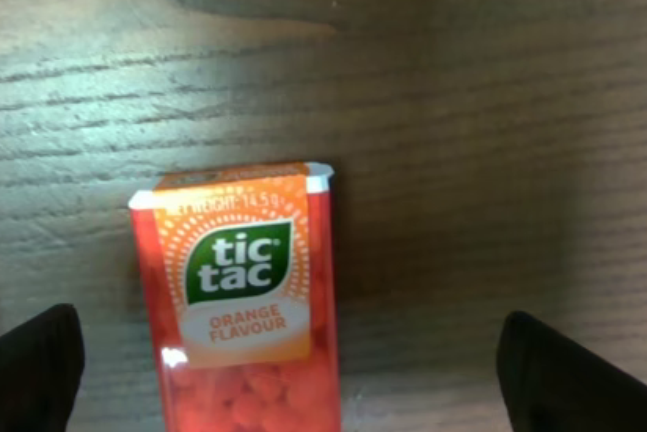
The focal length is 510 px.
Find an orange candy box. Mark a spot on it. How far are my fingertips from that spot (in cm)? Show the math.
Where the fingertips would meet: at (282, 341), depth ~ 9.7 cm
Orange candy box: at (233, 228), depth ~ 9.9 cm
Ahead = object depth - fingertip depth = 9.9 - 9.7 = 0.2 cm
Right of the fingertips ~ -0.9 cm
Down from the fingertips ~ -2.1 cm
Distance = sqrt(ahead**2 + right**2 + down**2) = sqrt(0.2**2 + (-0.9)**2 + (-2.1)**2) = 2.3 cm
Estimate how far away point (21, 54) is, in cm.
10.2
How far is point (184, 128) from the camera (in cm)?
10.7
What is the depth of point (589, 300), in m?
0.120
